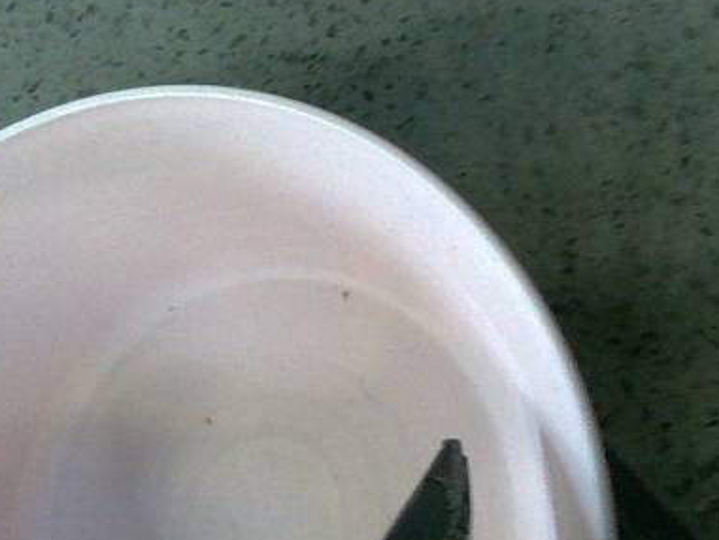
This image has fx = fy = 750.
**How far is the bowl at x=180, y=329 from the end of the gripper fingers? Use mm.**
~73 millimeters

